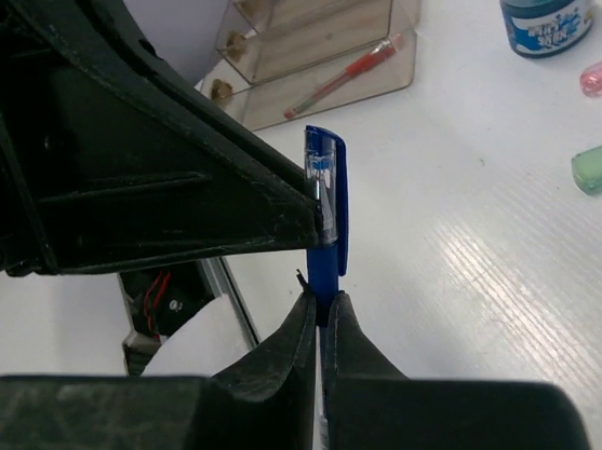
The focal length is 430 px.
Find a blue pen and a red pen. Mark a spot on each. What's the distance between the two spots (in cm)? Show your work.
Blue pen: at (326, 154), depth ≈ 12.6 cm
Red pen: at (391, 45), depth ≈ 42.3 cm
Difference across the image ≈ 18.3 cm
Depth difference = 42.3 - 12.6 = 29.7 cm
Total distance = √(difference across the image² + depth difference²) = √(18.3² + 29.7²) = 34.9 cm
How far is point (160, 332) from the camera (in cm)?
43.5
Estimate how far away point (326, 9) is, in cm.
51.2
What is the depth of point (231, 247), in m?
0.128
